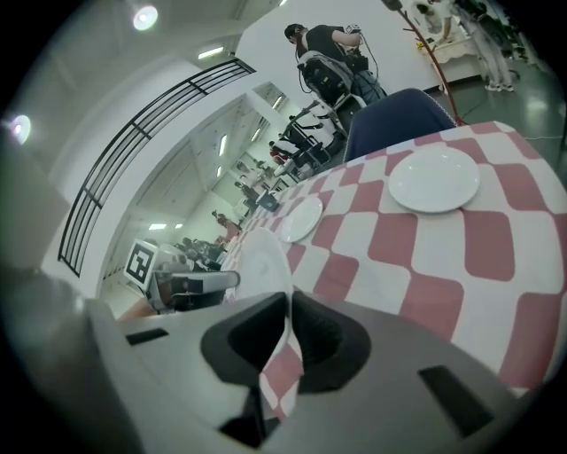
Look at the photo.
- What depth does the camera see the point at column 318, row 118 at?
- Roughly 2.29 m.
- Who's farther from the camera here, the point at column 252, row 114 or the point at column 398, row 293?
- The point at column 252, row 114.
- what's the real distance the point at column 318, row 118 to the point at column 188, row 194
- Roughly 4.68 m.
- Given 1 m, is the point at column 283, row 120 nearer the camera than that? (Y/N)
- N.
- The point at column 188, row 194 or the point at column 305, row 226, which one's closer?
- The point at column 305, row 226.
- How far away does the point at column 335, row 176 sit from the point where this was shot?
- Roughly 0.39 m.
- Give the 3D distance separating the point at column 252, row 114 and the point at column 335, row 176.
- Roughly 5.18 m.
